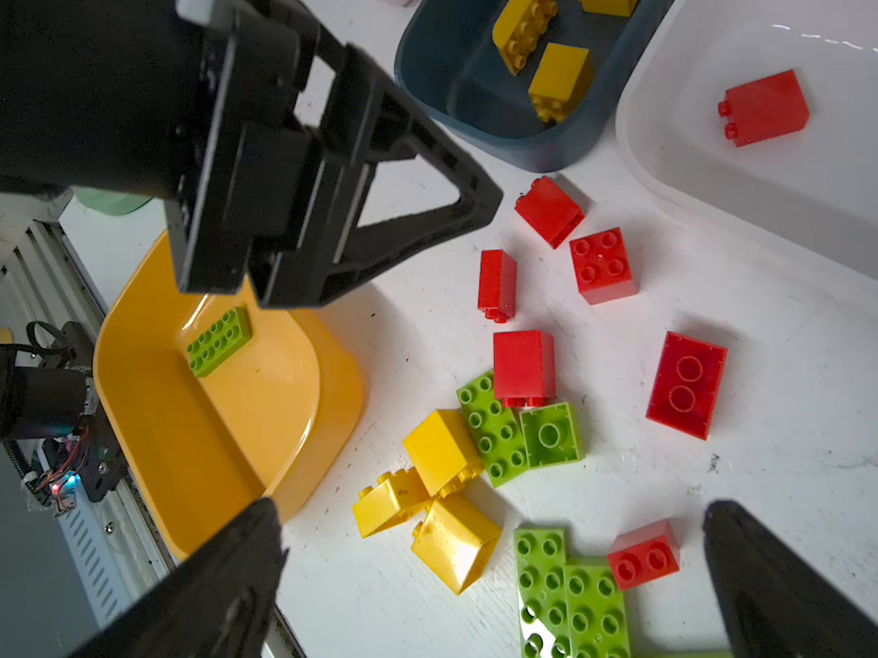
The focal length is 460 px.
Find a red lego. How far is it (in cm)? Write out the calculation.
Position in the image: (766, 110)
Opposite edges: (754, 81), (771, 137)
Span in pixels = sqrt((771 - 754)**2 + (137 - 81)**2) = 59 px
Actual span ~ 3.6 cm
Distance = focal length * actual span / span in pixels = 460 * 3.6 / 59 = 28.1 cm
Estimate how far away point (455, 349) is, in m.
0.335
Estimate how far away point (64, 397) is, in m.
0.439
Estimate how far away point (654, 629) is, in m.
0.248
